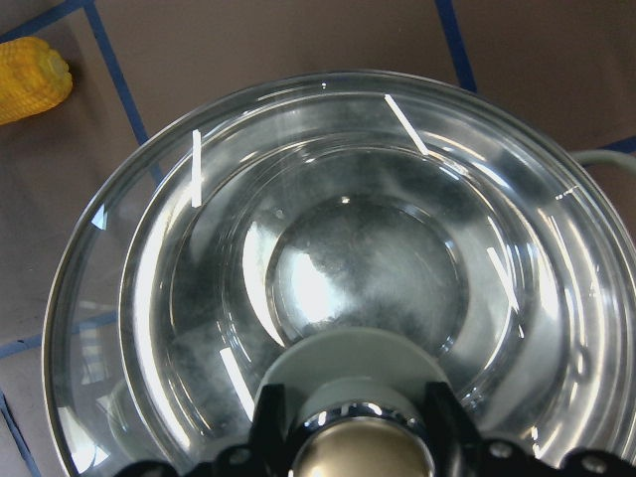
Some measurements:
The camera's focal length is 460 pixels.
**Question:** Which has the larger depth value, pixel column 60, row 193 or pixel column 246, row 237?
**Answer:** Pixel column 60, row 193.

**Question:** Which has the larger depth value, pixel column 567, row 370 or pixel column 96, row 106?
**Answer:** Pixel column 96, row 106.

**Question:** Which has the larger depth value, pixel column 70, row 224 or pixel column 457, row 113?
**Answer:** Pixel column 70, row 224.

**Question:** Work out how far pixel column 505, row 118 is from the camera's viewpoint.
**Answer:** Approx. 18.2 cm.

